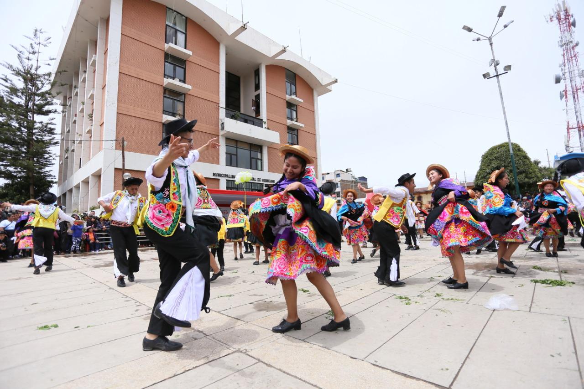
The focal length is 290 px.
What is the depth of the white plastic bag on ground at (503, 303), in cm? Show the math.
Edge pixels: (484, 305), (517, 304)
Real span ≈ 36.4 cm
Apparent span = √((517 - 484)² + (305 - 304)²) = 33 px
Distance = focal length · real span / apparent span = 290 · 36.4 / 33 = 319.9 cm
